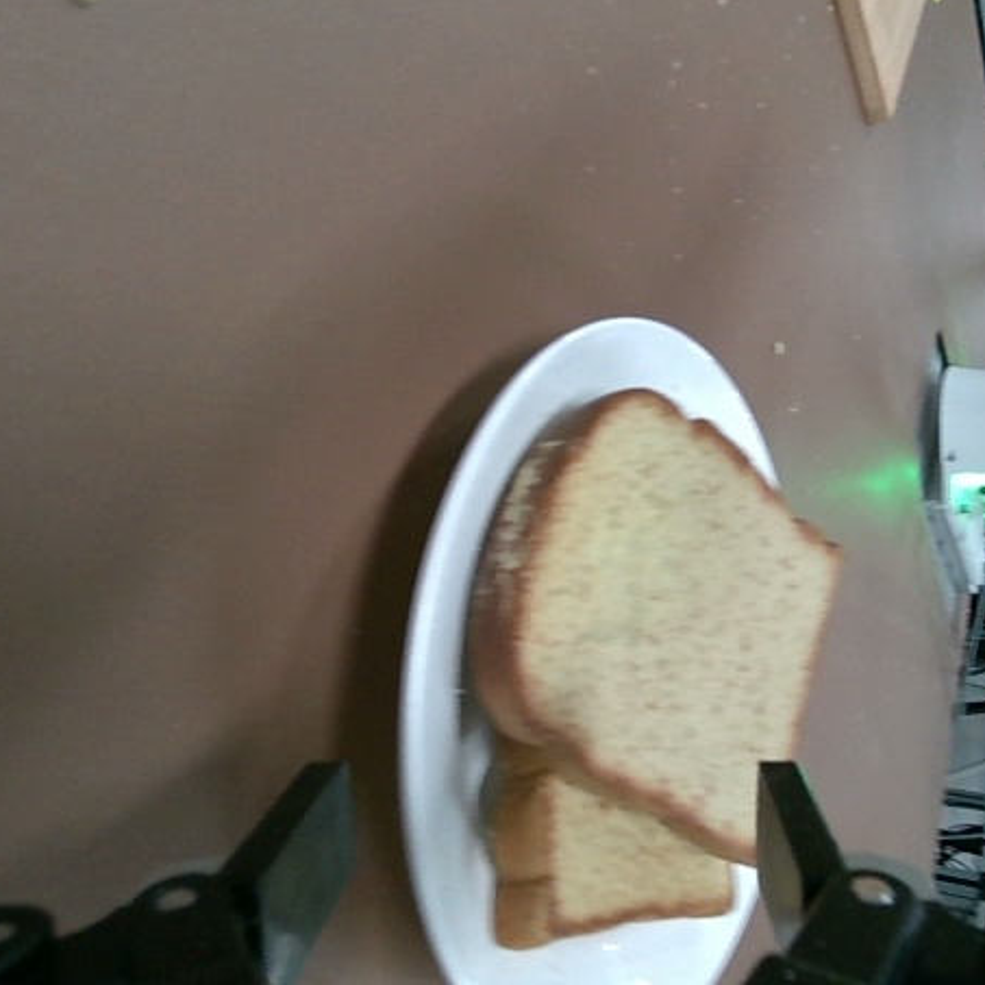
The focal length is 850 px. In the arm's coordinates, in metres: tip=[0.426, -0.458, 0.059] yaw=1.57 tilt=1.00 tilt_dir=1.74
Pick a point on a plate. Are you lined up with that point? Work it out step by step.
Plate: pixel (433, 692)
Spot straight below the gripper: (318, 742)
Gap right in the image ≈ 0.016 m
Gap up in the image ≈ 0.011 m
Image right, in the arm's axes = (cos(yaw), sin(yaw)) = (cos(1.57), sin(1.57)) = (0.001, 1.000)
Image up, in the arm's axes = (-sin(yaw), cos(yaw)) = (-1.000, 0.001)
Move = gap right · image right + gap up · image up = 0.016 · (0.001, 1.000) + 0.011 · (-1.000, 0.001) = (-0.011, 0.016) m
Target = tip + move = (0.426, -0.458) + (-0.011, 0.016) = (0.415, -0.442) m
Distance to move = √((-0.011)² + 0.016²) = 0.019 m
Lined up (within 0.02 m)? 0.019 < 0.02, so yes
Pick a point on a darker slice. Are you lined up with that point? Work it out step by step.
Darker slice: pixel (605, 875)
Spot straight below the gripper: (318, 742)
Gap right in the image ≈ 0.071 m
Gap up in the image ≈ -0.049 m
Image right, in the arm's axes = (cos(yaw), sin(yaw)) = (cos(1.57), sin(1.57)) = (0.001, 1.000)
Image up, in the arm's axes = (-sin(yaw), cos(yaw)) = (-1.000, 0.001)
Move = gap right · image right + gap up · image up = 0.071 · (0.001, 1.000) + (-0.049) · (-1.000, 0.001) = (0.049, 0.071) m
Target = tip + move = (0.426, -0.458) + (0.049, 0.071) = (0.475, -0.387) m
Distance to move = √(0.049² + 0.071²) = 0.086 m
Lined up (within 0.02 m)? 0.086 ≥ 0.02, so no
